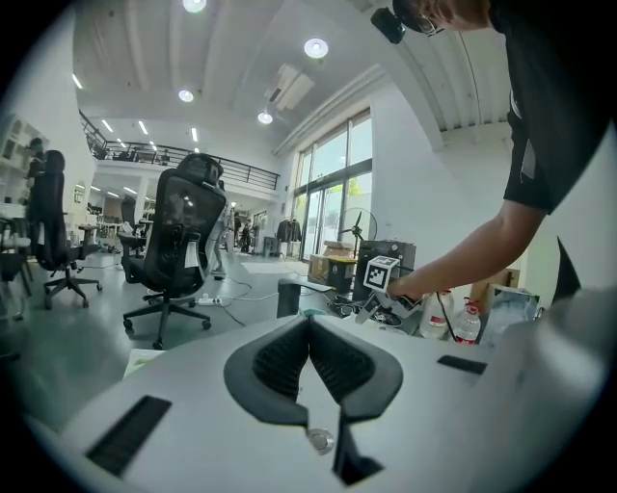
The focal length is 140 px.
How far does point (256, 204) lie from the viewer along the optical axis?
266.19 inches

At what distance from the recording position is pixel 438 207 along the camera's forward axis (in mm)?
1765

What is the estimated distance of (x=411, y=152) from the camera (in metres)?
2.06

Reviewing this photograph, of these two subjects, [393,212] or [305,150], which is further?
[305,150]

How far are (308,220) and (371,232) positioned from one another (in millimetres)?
2879

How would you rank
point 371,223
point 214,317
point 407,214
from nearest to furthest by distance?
1. point 214,317
2. point 407,214
3. point 371,223

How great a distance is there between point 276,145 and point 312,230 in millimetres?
4940

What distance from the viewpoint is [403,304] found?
30.7 cm

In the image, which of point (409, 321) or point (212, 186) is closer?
point (212, 186)

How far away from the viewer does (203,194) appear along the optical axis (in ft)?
2.56

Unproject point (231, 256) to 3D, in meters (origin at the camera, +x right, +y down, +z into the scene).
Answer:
(-2.390, 0.358, 4.348)

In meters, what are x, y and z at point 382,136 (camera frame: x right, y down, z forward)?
(1.625, -2.368, 2.520)

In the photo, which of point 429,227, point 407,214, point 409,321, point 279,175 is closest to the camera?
point 409,321

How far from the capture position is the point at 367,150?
10.601 ft

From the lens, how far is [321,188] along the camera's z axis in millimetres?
4637

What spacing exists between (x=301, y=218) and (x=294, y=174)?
79.48 inches

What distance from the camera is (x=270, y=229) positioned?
666.2cm

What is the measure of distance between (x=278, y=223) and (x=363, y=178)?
157.36 inches

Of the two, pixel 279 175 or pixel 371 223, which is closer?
pixel 371 223

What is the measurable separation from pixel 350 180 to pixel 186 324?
428.3cm

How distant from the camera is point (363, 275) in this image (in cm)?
188.7

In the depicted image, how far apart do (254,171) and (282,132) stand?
2.20m

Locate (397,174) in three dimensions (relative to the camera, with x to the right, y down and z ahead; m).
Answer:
(1.685, -1.318, 2.311)
